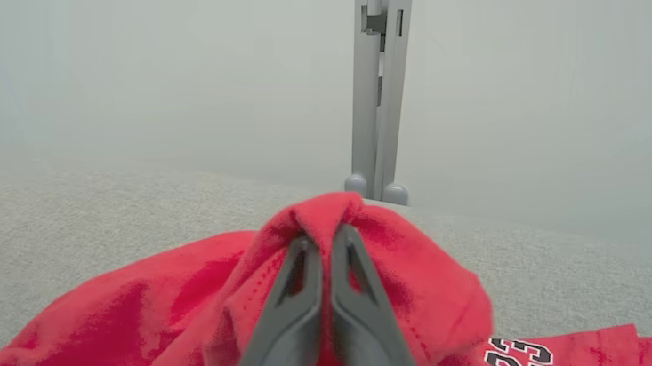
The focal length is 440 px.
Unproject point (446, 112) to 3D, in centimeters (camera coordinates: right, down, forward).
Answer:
(17.4, -10.0, 64.2)

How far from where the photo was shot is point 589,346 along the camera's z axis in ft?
0.76

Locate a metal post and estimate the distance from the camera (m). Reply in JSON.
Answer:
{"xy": [371, 38], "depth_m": 0.649}

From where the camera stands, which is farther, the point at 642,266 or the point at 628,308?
the point at 642,266

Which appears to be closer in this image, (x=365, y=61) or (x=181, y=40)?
(x=365, y=61)

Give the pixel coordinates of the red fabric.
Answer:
(372,237)

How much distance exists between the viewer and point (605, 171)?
1.968 feet

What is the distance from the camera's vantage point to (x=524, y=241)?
363 millimetres

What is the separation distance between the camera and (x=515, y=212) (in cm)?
66.9

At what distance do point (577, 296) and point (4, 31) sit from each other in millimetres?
1091

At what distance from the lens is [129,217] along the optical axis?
37.7 centimetres

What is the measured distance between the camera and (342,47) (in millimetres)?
667

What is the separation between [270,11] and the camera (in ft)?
2.23

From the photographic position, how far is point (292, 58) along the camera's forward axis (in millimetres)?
702

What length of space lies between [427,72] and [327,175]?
24.4 cm

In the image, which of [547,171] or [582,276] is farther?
[547,171]

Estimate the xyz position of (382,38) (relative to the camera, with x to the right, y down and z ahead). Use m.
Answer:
(0.082, -0.206, 0.643)

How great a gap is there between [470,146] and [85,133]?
2.561 feet

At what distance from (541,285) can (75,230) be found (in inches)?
14.29
